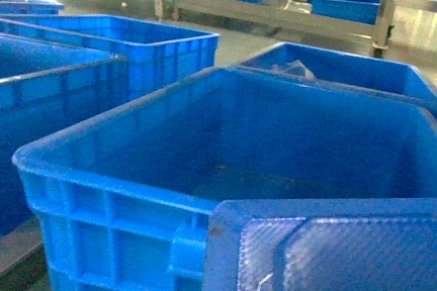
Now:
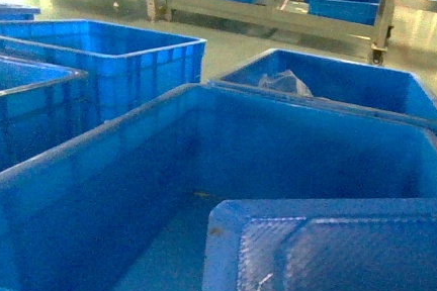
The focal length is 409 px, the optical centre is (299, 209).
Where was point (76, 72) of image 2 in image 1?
[116, 55]
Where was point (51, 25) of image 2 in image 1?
[77, 19]
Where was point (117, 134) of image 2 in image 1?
[163, 101]
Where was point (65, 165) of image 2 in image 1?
[129, 118]
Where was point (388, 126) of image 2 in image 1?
[389, 104]
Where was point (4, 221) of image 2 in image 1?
[92, 155]
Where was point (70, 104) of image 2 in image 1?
[110, 83]
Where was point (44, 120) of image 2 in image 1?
[90, 95]
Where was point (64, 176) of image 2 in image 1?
[128, 128]
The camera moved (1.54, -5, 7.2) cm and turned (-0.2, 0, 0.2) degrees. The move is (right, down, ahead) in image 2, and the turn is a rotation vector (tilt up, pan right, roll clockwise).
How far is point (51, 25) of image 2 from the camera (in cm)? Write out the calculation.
Same point in image 1: (77, 19)
Lens distortion: small
With the camera's turn undone = (77, 19) rotated by (0.2, 0, -0.2) degrees = (76, 18)
Disparity in x = 76 - 51 = 25 px
Pixels from centre = 76 - 299 = -223 px
Depth = (focal length * move right - pixels from centre * move ahead) / disparity = (409 * 1.54 - (-223) * 7.2) / 25 = (629.86 - (-1605.6)) / 25 = 2235.46 / 25 = 89.4 cm
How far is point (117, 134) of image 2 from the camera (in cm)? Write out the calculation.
Same point in image 1: (163, 101)
Lens distortion: small
With the camera's turn undone = (163, 101) rotated by (0.2, 0, -0.2) degrees = (162, 100)
Disparity in x = 162 - 117 = 45 px
Pixels from centre = 162 - 299 = -137 px
Depth = (focal length * move right - pixels from centre * move ahead) / disparity = (409 * 1.54 - (-137) * 7.2) / 45 = (629.86 - (-986.4)) / 45 = 1616.26 / 45 = 35.9 cm
